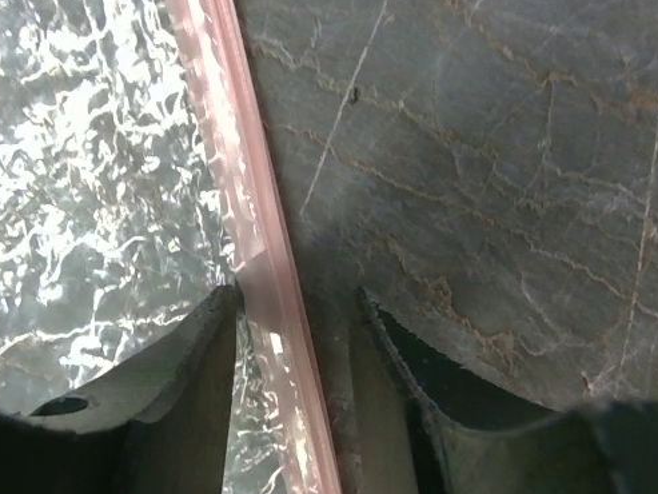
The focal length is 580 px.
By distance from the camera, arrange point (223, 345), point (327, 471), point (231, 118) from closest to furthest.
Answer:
point (223, 345) → point (231, 118) → point (327, 471)

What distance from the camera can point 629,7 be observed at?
13.8 centimetres

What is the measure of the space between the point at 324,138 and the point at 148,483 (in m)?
0.099

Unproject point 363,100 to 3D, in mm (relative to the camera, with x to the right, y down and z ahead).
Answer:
(8, -36, 142)

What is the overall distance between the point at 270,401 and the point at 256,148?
70 mm

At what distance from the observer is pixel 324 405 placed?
0.529 feet

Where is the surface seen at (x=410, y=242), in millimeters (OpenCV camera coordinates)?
(21, -1, 151)

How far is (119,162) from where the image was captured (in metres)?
0.145

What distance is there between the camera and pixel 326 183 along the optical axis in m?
0.147

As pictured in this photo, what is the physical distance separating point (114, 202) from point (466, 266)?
0.093 m

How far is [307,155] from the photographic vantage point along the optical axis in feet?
0.476

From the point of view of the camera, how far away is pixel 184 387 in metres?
0.083

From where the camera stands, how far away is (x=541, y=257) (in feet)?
0.499

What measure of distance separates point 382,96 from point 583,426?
0.116 m

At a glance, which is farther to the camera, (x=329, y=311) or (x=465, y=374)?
(x=329, y=311)

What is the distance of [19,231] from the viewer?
14.9 centimetres

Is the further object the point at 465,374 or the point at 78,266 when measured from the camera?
the point at 78,266

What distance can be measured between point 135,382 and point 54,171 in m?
0.084

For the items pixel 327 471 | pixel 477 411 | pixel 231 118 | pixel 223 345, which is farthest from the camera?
pixel 327 471

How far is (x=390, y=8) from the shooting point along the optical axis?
13.7 cm

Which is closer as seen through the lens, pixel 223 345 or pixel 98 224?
pixel 223 345

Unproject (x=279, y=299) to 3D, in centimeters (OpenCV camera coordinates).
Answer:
(-1.3, 1.4, 15.4)

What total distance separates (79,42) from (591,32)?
12.4cm
